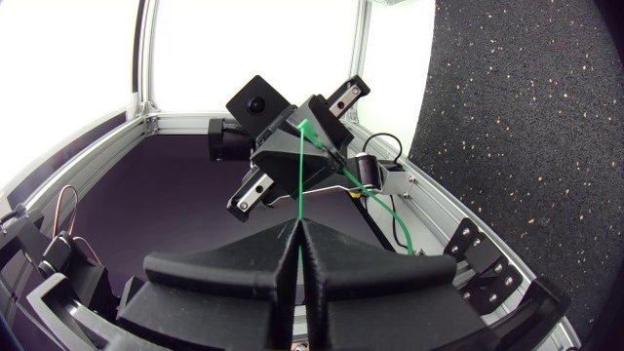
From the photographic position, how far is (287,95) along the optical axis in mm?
754

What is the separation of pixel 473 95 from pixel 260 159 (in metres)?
0.37

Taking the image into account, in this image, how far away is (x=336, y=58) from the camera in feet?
2.38

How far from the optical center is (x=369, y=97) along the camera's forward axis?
686 millimetres

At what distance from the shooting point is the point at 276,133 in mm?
164

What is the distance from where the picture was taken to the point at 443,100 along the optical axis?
0.37 m

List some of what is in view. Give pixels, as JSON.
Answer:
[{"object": "strap", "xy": [300, 176]}]

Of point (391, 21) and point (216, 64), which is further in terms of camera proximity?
point (216, 64)

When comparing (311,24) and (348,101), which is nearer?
(348,101)

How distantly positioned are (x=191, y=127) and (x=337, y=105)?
65.9 centimetres

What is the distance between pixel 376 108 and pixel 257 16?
19.61 inches

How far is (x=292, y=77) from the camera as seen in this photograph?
2.396 feet

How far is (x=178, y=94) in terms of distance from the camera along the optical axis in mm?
667

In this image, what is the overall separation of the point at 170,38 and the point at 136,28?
14.2cm

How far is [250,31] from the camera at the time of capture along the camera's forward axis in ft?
2.07

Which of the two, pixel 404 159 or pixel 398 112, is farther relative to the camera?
pixel 398 112

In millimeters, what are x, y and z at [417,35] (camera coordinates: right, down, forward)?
(281, -316, 422)

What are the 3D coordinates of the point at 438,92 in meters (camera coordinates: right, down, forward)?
(0.277, -0.148, 0.376)
